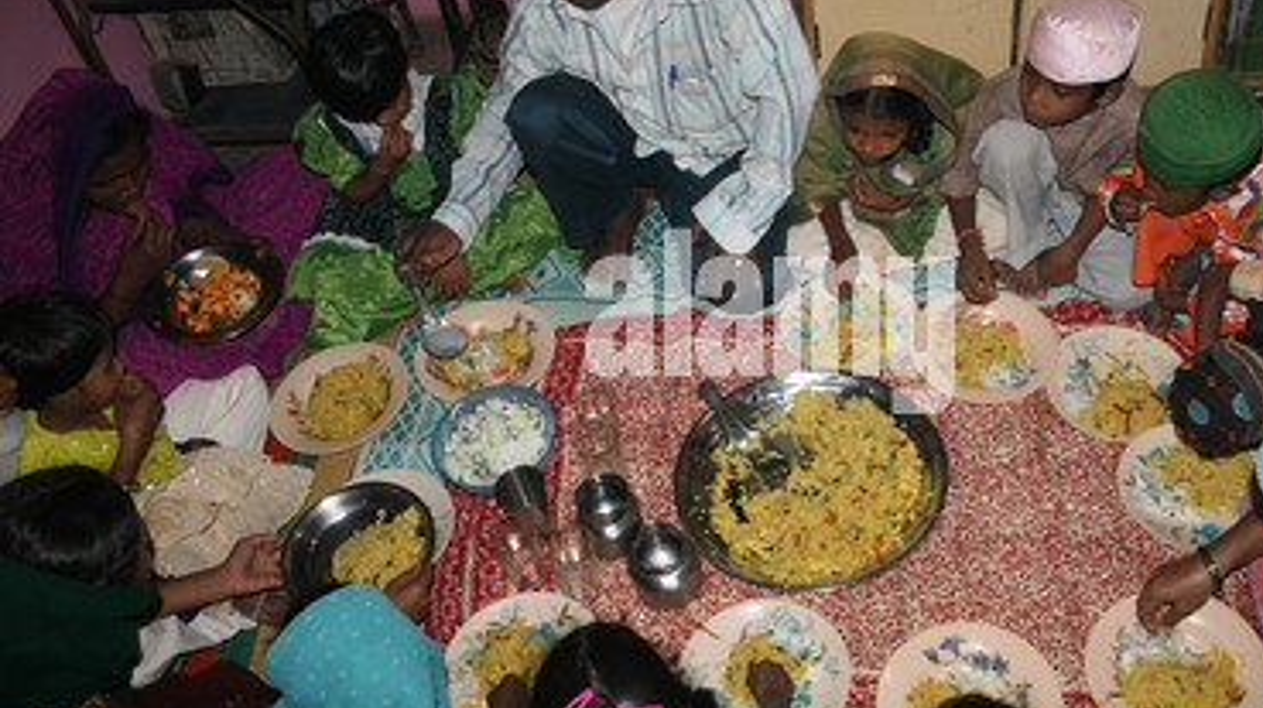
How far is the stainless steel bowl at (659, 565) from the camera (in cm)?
293.6
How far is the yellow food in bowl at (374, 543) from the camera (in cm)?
305.5
